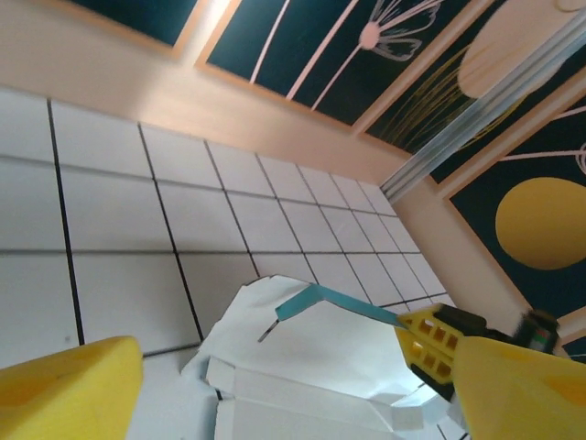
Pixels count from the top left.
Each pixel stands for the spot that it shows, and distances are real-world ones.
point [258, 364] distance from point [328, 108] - 16 in
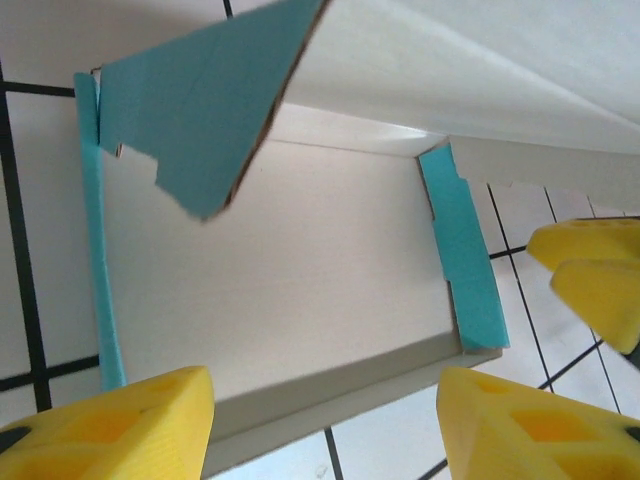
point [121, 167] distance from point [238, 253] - 2 in
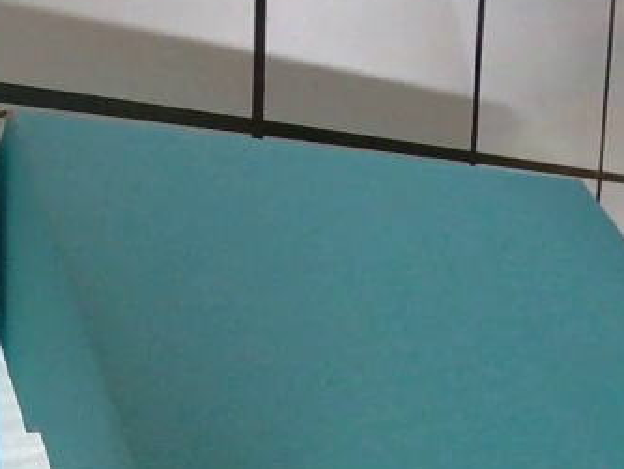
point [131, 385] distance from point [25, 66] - 3 in
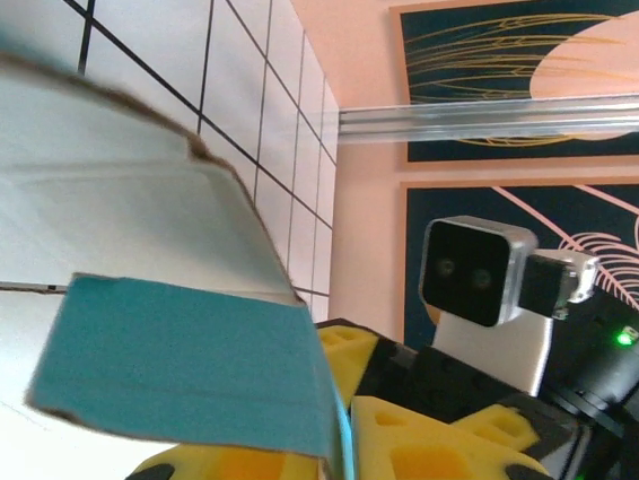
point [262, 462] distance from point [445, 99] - 27 in
